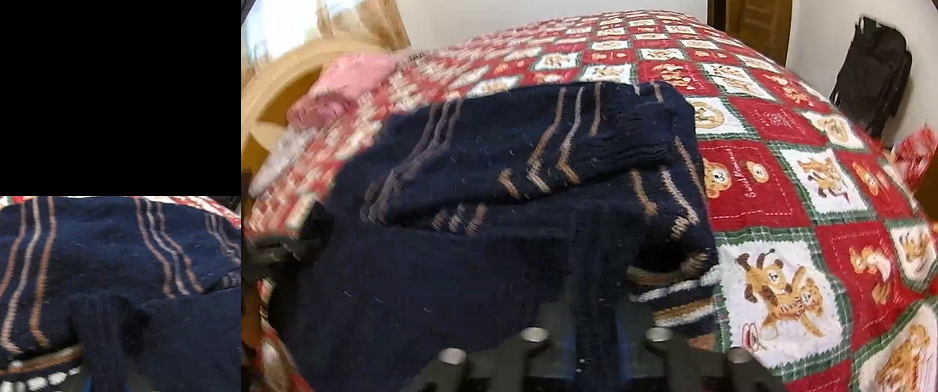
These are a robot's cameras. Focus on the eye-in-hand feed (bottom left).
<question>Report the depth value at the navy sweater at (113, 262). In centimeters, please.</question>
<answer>Approx. 15.4 cm</answer>
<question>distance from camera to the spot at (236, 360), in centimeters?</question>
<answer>Approx. 13.8 cm</answer>
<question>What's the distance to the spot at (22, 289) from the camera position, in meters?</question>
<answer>Approx. 0.123 m</answer>
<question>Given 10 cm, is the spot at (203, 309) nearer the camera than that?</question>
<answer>No</answer>
